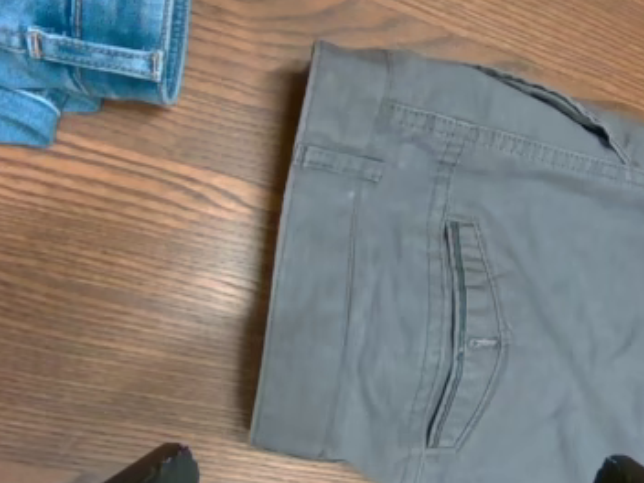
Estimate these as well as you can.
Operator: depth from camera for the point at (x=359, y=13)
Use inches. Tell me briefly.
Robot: Roughly 13.8 inches.
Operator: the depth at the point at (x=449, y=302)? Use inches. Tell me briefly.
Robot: Maybe 13.1 inches.
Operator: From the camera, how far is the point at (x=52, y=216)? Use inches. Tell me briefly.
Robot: 12.2 inches, roughly.
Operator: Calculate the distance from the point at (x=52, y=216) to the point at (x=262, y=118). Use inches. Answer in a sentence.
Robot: That's roughly 4.6 inches.
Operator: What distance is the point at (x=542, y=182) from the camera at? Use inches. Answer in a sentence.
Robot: That's 13.9 inches.
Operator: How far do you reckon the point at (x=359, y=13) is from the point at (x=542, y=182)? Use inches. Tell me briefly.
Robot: Around 5.8 inches.
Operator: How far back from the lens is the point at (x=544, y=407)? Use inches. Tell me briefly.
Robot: Close to 13.5 inches.
